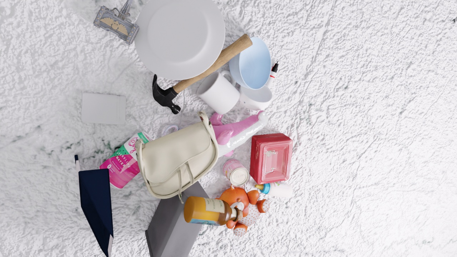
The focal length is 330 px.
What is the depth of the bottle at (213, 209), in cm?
87.2
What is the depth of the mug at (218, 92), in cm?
96.3
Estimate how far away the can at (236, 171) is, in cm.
106.6
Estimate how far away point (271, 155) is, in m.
1.048
